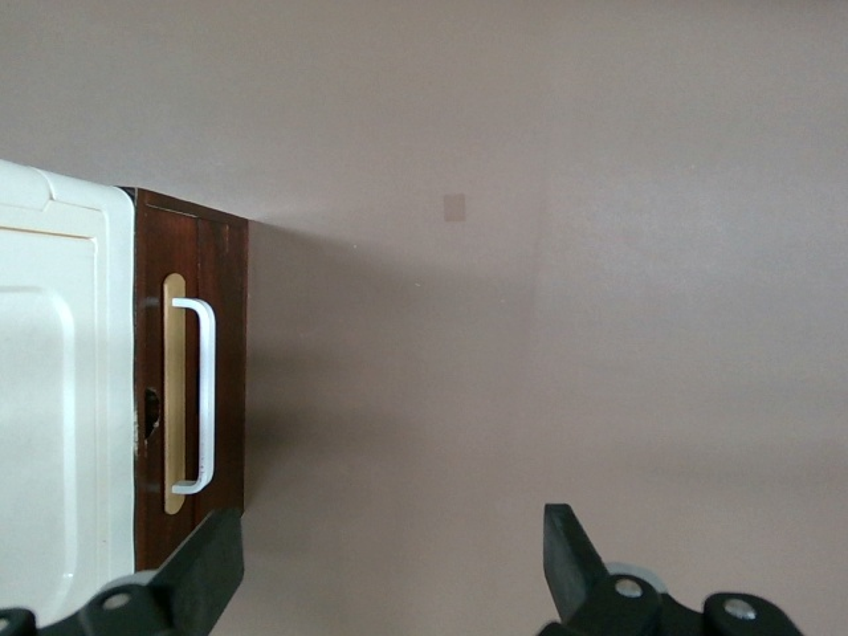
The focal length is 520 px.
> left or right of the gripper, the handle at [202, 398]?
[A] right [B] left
[B] left
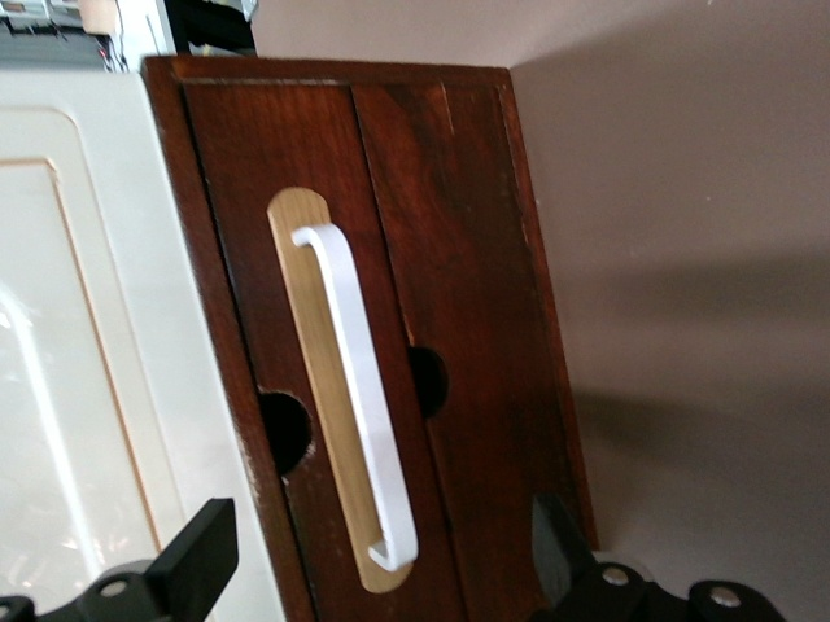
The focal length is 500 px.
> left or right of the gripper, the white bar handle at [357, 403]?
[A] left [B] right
[A] left
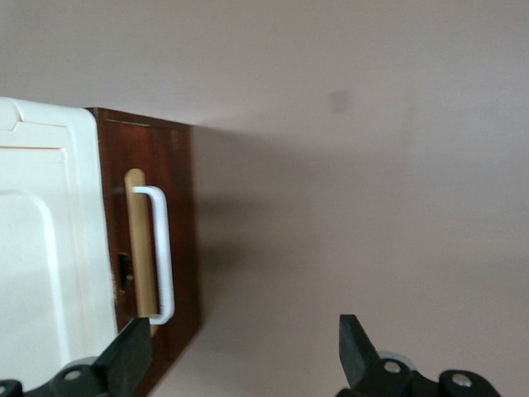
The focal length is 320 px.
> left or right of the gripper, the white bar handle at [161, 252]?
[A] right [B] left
[B] left
